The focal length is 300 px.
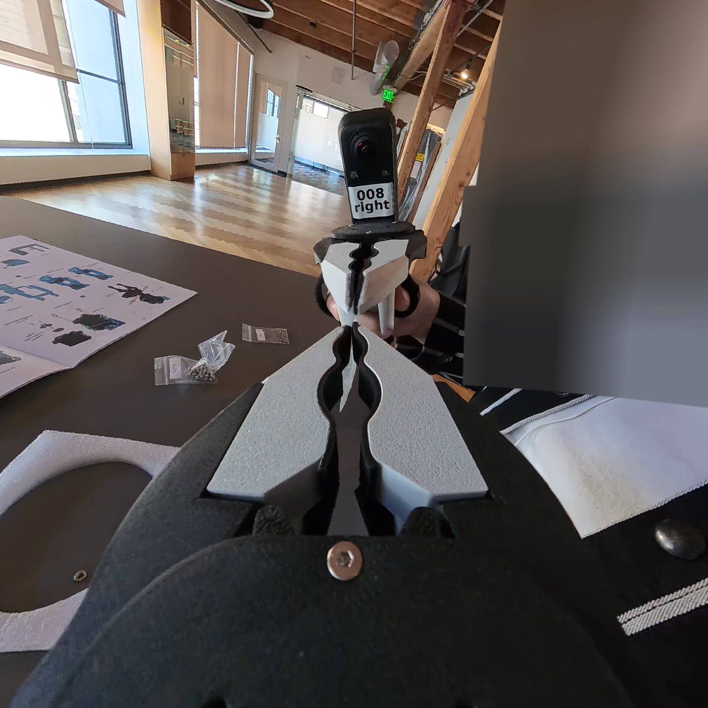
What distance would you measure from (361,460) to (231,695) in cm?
26.3

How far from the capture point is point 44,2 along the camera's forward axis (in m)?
3.181

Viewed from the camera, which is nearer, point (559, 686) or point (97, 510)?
point (559, 686)

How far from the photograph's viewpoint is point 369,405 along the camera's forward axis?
10.8 cm

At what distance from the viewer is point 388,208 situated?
0.887ft

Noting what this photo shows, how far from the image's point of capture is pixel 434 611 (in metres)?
0.044

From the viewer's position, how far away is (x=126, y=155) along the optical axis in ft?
14.849

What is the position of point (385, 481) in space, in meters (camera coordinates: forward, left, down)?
(0.069, -0.007, 0.030)

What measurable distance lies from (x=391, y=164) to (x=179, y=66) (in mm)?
6952

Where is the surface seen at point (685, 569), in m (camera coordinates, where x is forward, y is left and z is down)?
(0.123, -0.137, 0.089)

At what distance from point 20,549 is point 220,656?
240 millimetres

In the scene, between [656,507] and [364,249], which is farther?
[364,249]

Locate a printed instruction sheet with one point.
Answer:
(69,306)

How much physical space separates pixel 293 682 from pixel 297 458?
38mm

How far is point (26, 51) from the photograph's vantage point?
3157mm

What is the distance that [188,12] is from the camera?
4.711 meters

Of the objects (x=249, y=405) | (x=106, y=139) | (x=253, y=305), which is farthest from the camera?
(x=106, y=139)

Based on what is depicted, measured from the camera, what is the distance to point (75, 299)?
14.74 inches
